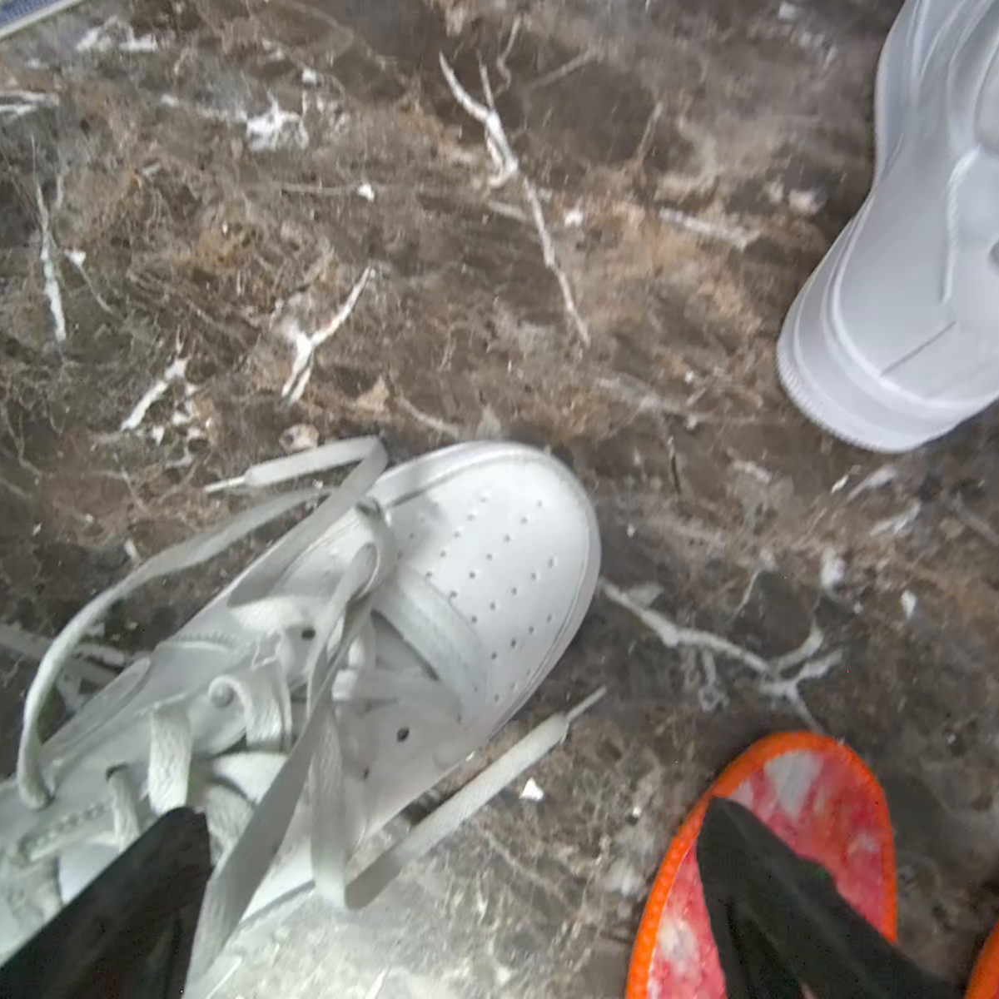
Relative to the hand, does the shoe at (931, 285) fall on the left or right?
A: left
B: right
B: right
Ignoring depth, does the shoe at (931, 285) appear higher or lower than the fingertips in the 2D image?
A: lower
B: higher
B: higher
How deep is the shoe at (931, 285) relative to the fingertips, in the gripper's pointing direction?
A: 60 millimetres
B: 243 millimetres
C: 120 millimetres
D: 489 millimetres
C: 120 millimetres
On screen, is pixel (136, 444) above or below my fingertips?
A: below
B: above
B: above
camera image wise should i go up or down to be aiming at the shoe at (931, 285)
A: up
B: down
A: up
